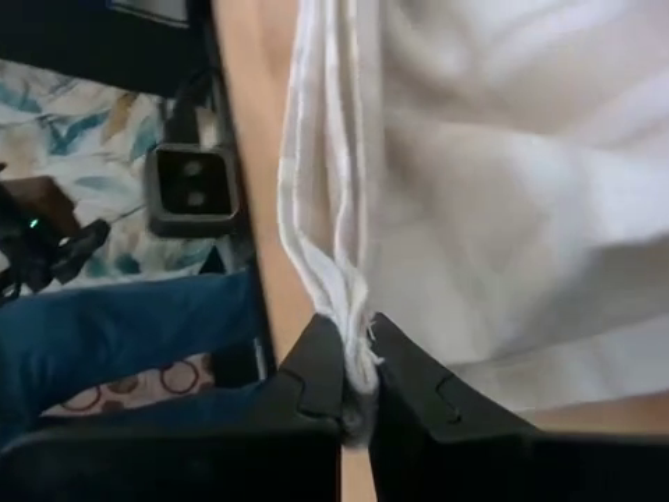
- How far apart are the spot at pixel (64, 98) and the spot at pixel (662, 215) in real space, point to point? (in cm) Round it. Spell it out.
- Two hundred forty-one centimetres.
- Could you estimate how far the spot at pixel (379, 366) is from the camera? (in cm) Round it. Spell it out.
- Eight centimetres.
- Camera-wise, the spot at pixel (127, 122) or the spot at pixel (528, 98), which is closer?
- The spot at pixel (528, 98).
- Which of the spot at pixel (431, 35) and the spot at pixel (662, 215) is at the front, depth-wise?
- The spot at pixel (662, 215).
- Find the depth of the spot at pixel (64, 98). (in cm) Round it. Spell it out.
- Two hundred centimetres.
